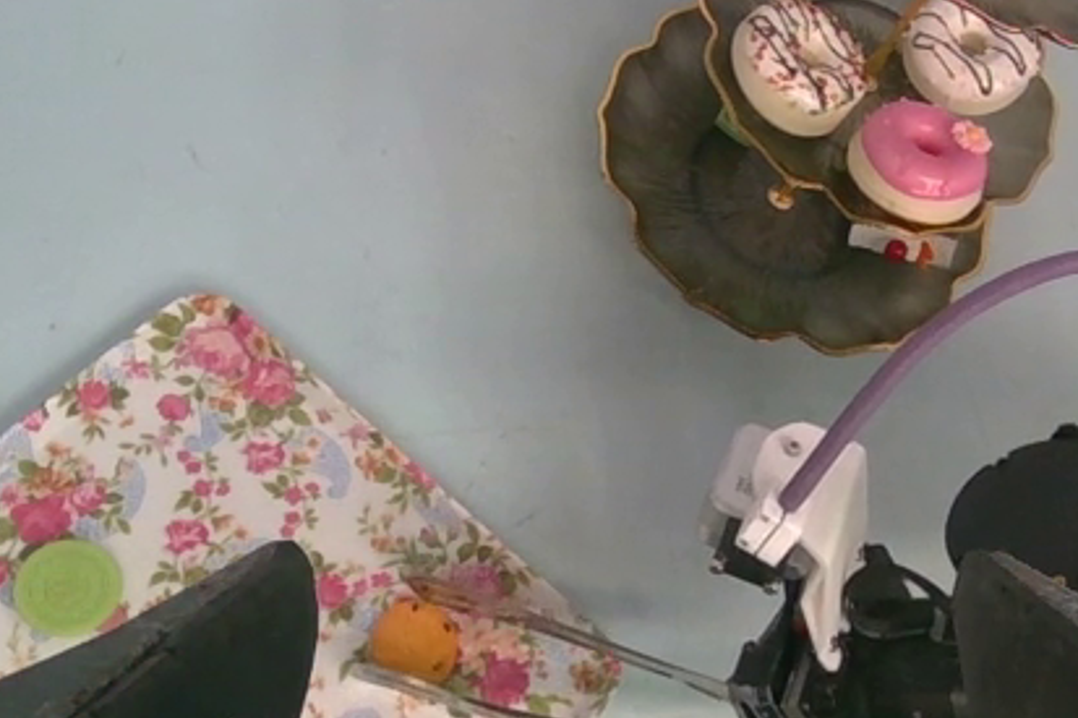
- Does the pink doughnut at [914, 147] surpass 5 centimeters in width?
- yes
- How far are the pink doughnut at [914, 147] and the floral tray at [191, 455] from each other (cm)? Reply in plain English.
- Roughly 38.3 centimeters.
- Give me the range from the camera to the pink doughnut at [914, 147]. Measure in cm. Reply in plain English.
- Estimated at 54.1 centimeters.
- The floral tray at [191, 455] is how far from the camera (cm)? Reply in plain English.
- About 54.9 centimeters.
